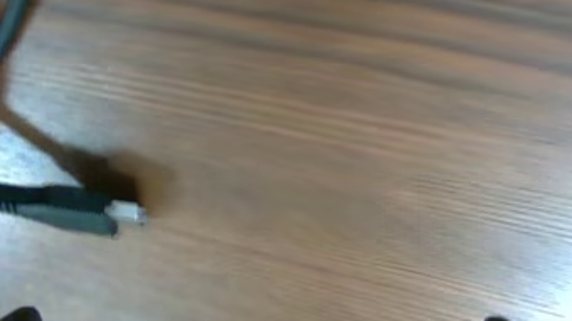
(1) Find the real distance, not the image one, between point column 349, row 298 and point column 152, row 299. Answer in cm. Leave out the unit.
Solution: 7.6
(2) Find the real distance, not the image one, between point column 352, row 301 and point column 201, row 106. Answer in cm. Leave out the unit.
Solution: 8.1
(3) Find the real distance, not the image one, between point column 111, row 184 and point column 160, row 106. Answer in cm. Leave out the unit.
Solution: 3.7
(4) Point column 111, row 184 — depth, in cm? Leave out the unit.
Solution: 19.1
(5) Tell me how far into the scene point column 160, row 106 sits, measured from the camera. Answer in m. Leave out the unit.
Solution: 0.175
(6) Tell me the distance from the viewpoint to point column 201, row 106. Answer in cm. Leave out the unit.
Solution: 17.1
